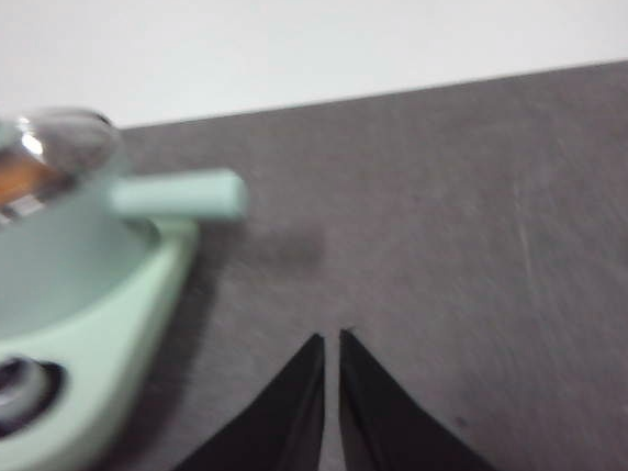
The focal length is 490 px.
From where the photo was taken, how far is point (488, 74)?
0.681m

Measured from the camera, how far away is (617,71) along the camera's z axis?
639 mm

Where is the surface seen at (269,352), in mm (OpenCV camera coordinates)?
(-31, 82, 345)

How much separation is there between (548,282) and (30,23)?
2.322ft

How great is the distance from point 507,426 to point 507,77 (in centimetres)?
54.4

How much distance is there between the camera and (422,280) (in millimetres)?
380

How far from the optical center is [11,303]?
0.302m

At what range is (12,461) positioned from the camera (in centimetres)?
24.5

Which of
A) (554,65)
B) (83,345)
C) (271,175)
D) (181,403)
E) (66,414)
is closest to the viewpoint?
(66,414)

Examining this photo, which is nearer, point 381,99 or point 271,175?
point 271,175

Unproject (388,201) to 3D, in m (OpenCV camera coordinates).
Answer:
(0.072, -0.033, 0.476)

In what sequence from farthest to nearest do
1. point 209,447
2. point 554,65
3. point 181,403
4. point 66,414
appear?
point 554,65
point 181,403
point 66,414
point 209,447

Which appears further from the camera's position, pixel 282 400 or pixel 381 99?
pixel 381 99

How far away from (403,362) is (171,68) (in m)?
0.555

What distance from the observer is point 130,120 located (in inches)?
29.31

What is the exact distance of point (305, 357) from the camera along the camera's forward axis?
107 mm

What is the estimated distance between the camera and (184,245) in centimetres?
38.8

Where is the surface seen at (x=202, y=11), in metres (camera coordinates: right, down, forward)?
(-0.146, -0.294, 0.655)

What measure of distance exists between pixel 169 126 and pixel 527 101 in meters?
0.483

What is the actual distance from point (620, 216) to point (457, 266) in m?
0.148

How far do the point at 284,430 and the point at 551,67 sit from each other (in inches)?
28.62

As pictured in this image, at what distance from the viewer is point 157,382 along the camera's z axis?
339 mm

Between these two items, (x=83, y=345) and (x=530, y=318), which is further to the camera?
(x=530, y=318)
